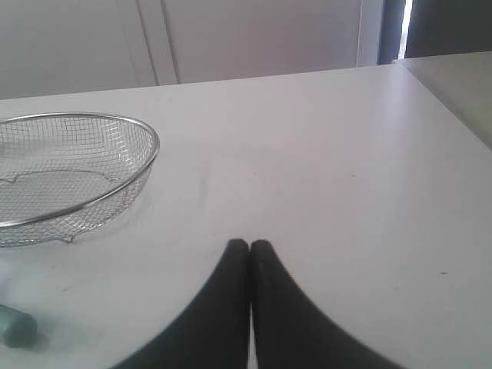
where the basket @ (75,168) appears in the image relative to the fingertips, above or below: above
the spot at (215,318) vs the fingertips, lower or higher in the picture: lower
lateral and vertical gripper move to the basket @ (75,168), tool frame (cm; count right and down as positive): (-20.9, 9.3)
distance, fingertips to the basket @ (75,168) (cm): 41.7
